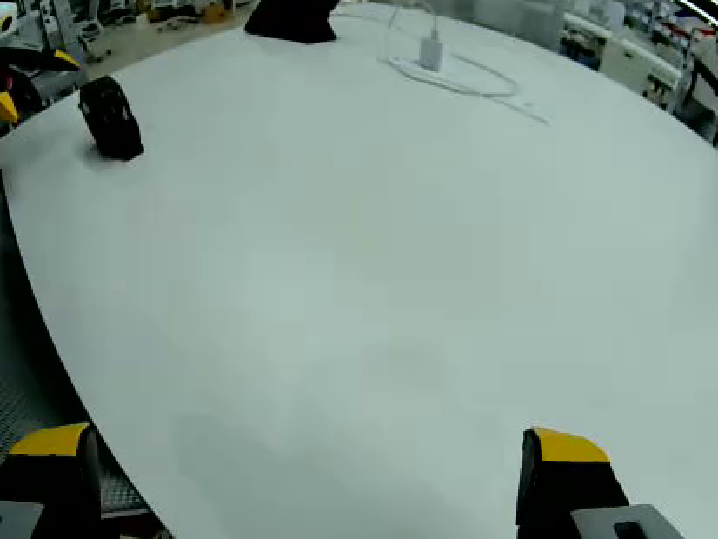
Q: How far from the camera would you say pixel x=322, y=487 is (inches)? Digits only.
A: 6.5
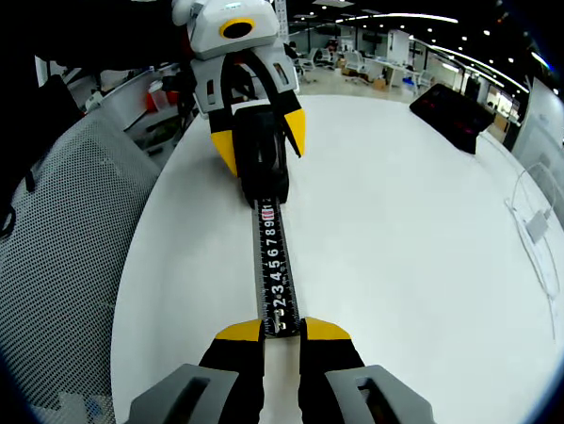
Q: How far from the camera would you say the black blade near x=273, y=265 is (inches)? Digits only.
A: 5.7
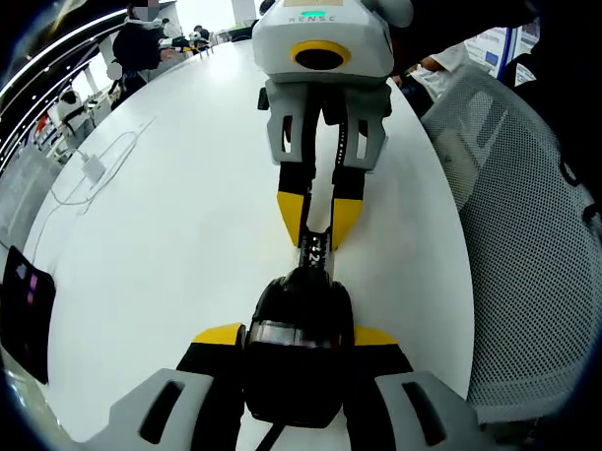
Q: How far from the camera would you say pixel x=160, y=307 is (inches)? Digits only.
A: 6.0
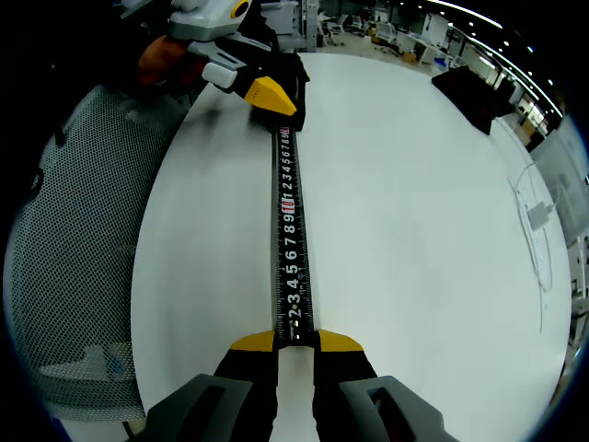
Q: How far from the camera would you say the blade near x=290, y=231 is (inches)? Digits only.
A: 5.3
